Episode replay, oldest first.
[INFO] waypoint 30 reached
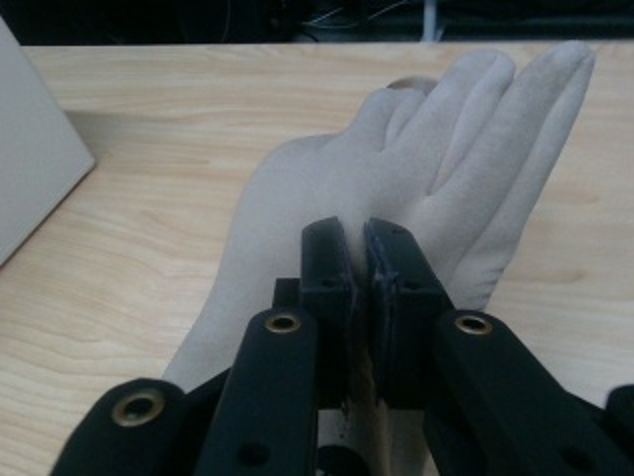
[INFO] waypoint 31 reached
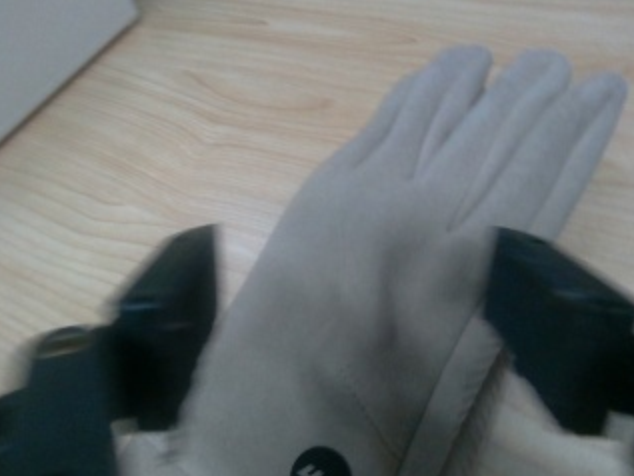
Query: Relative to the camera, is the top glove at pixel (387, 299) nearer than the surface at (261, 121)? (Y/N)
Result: Y
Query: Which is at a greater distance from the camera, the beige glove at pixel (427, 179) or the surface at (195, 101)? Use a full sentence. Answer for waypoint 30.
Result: Checking the beige glove at pixel (427, 179) against the surface at (195, 101), the farther from the camera turns out to be the surface at (195, 101).
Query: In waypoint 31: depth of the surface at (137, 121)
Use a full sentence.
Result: The estimated depth of the surface at (137, 121) from the camera is 24.2 centimetres.
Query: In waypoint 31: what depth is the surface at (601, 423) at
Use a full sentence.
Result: Seen from the camera, the surface at (601, 423) lies at a depth of 6.7 centimetres.
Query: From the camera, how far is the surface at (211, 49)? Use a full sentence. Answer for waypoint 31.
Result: The camera sees the surface at (211, 49) at a depth of 27.1 centimetres.
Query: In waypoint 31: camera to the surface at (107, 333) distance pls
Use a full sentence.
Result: Measured from the camera, the surface at (107, 333) is 6.4 centimetres away.
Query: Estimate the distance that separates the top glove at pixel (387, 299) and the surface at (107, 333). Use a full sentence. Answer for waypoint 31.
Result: A string stretched from the top glove at pixel (387, 299) to the surface at (107, 333) would measure 8.8 centimetres.
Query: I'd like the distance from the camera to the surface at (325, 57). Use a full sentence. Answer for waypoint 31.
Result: In camera coordinates, the surface at (325, 57) has a depth of 24.9 centimetres.
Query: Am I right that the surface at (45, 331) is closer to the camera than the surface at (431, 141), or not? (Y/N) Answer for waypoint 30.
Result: N
